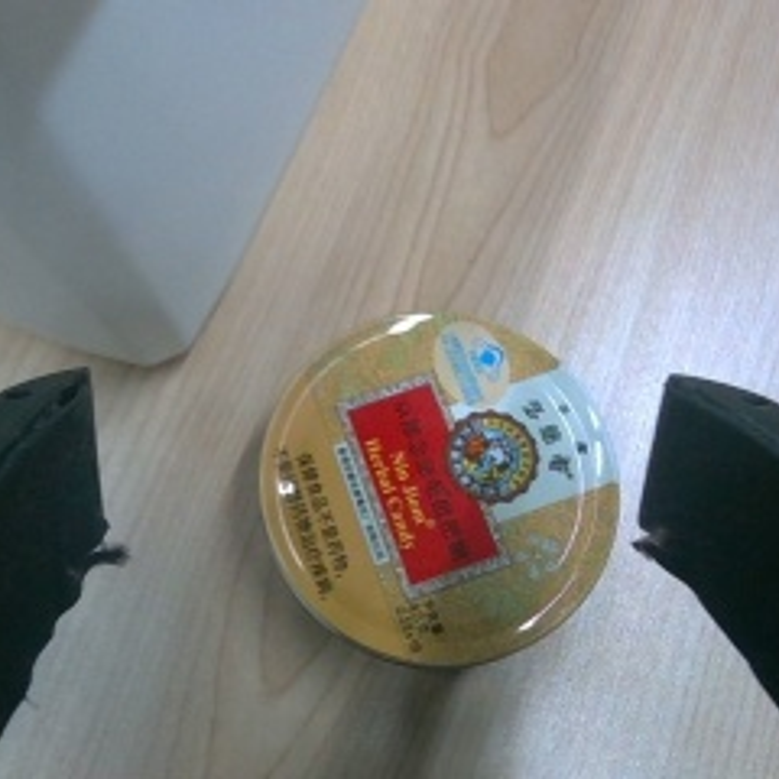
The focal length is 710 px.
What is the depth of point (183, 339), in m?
0.158
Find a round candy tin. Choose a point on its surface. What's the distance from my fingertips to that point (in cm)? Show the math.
Where the fingertips would meet: at (368, 437), depth ≈ 11.4 cm
Round candy tin: at (443, 491), depth ≈ 13.5 cm
Forward = object depth - fingertip depth = 13.5 - 11.4 = 2.1 cm
Right of the fingertips ≈ 1.6 cm
Down from the fingertips ≈ 1.2 cm
Straight-line distance = √(forward² + right² + down²) = √(2.1² + 1.6² + 1.2²) = 2.9 cm
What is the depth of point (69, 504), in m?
0.090
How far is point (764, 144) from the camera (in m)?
0.178
